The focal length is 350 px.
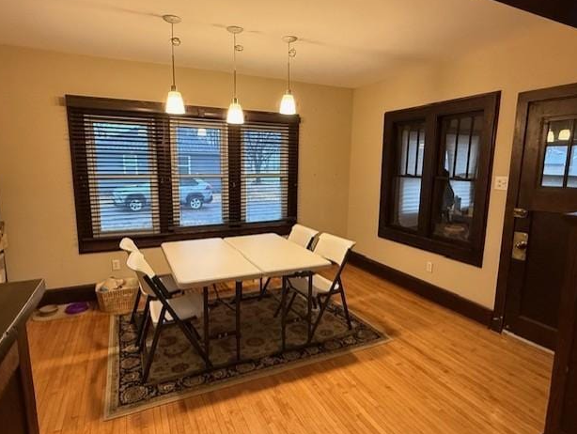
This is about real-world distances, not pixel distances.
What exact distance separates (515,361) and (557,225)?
1045mm

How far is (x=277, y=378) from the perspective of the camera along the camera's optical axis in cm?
232

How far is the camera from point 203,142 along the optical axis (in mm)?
3840

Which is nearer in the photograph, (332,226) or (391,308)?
(391,308)

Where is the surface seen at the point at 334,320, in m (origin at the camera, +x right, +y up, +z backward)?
(0.42, -0.95, -3.15)

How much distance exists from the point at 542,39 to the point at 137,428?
3711 mm

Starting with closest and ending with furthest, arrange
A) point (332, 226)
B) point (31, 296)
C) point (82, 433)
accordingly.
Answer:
1. point (31, 296)
2. point (82, 433)
3. point (332, 226)

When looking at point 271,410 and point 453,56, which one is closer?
point 271,410

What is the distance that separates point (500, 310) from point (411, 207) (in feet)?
4.78

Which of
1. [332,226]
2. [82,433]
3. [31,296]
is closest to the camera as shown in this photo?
[31,296]

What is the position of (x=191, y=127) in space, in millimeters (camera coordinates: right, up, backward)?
(-1054, 972, -3747)

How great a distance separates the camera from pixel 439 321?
10.4ft

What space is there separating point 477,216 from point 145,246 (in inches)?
131

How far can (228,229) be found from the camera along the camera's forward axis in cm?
407

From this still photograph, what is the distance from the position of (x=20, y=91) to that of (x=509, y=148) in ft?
13.9

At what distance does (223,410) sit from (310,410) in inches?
20.2

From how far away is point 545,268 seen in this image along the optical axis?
8.65 ft

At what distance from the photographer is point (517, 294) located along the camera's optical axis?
2.83 meters

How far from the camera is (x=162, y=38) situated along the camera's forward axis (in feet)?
9.26

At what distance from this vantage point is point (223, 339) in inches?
109

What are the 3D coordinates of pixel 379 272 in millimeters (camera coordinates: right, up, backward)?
(1146, -707, -4354)

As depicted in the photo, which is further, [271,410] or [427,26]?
[427,26]

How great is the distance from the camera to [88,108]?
10.7 feet
